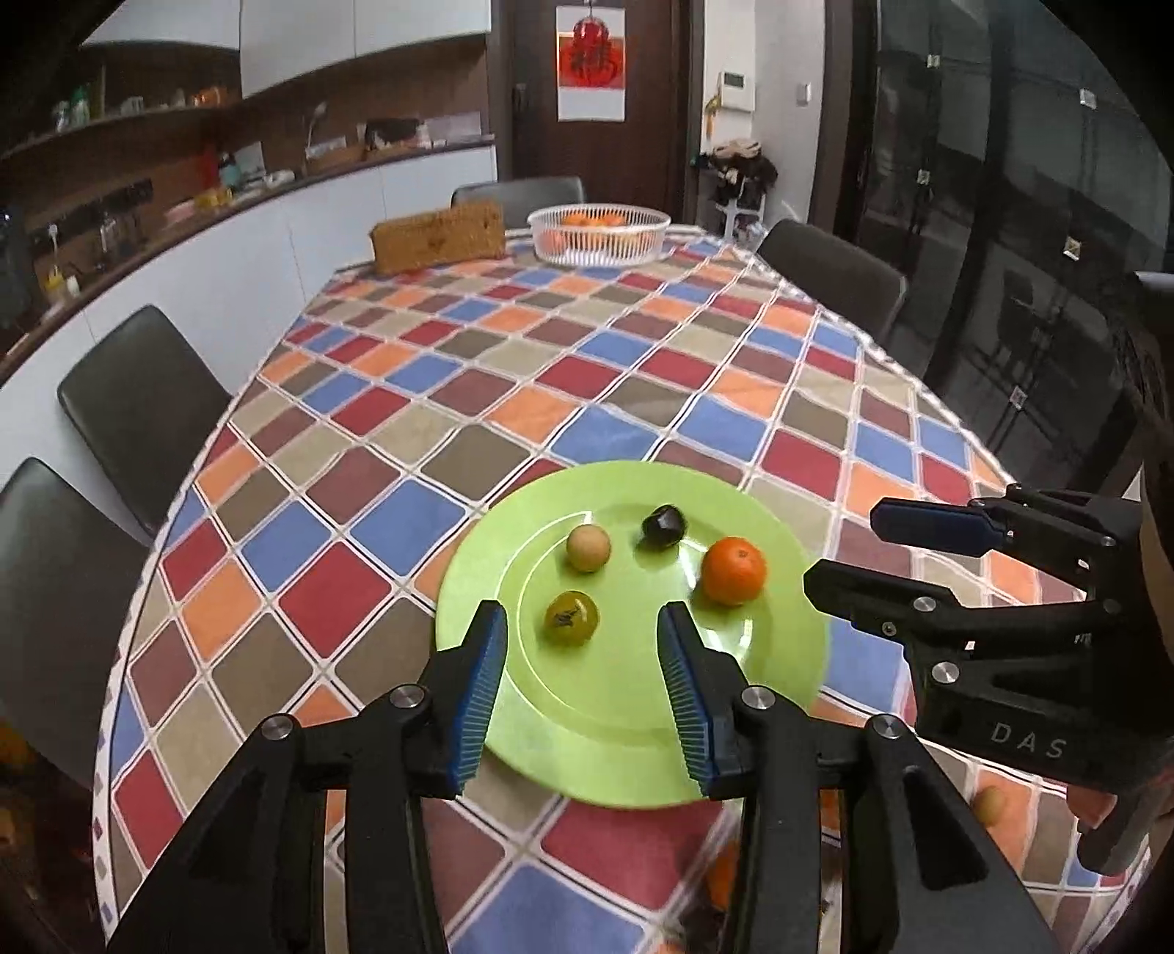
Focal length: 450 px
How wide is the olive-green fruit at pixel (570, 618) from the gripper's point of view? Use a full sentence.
The olive-green fruit at pixel (570, 618) measures 0.028m across.
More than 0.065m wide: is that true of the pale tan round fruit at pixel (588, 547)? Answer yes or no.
No
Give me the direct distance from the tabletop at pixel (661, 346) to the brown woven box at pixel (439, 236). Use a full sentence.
The tabletop at pixel (661, 346) and the brown woven box at pixel (439, 236) are 0.520m apart.
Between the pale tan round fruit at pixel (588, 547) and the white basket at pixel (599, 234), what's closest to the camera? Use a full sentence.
Between the pale tan round fruit at pixel (588, 547) and the white basket at pixel (599, 234), the one that comes first in depth is the pale tan round fruit.
